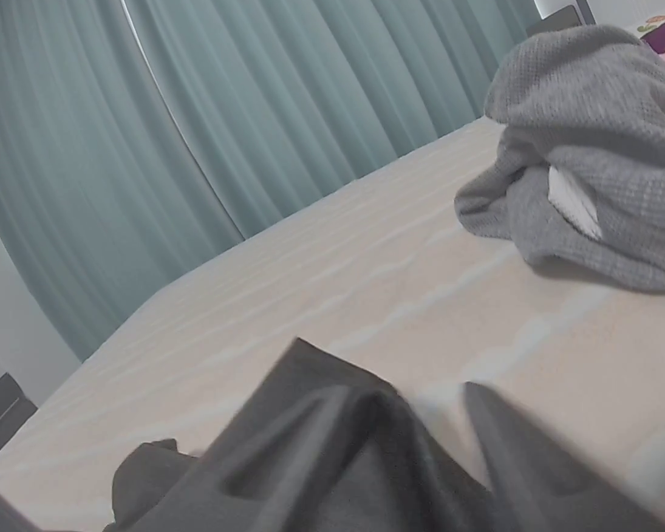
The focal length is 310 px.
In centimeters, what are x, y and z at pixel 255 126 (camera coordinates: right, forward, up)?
(-35.0, 128.3, 58.9)

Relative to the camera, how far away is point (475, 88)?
1.156 m

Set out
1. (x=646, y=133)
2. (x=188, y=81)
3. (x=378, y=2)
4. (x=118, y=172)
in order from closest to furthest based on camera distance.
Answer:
(x=646, y=133), (x=378, y=2), (x=188, y=81), (x=118, y=172)

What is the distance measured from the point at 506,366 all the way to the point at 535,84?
0.173 m

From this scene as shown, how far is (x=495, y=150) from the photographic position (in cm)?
41.6

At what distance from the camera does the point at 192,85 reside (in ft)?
4.048

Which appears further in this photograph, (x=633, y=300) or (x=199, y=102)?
(x=199, y=102)

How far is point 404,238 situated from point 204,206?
1369 millimetres

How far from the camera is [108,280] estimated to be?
5.772ft

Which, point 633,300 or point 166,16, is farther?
point 166,16

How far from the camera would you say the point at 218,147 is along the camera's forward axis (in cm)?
133.3

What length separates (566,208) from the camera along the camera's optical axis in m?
0.139

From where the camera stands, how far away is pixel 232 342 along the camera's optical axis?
1.082ft

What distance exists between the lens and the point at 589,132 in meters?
0.110

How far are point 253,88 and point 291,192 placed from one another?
482mm

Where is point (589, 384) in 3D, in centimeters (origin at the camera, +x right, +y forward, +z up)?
(9.3, 9.0, -4.8)

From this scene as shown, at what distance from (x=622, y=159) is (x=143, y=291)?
6.772ft

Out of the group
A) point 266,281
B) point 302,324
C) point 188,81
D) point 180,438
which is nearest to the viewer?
point 180,438

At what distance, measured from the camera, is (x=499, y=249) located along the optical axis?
0.659 ft

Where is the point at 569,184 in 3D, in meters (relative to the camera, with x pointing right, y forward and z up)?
(0.132, 0.140, 0.044)

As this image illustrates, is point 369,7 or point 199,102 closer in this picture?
point 369,7

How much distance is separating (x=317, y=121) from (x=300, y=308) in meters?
1.143

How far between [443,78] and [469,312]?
1340mm
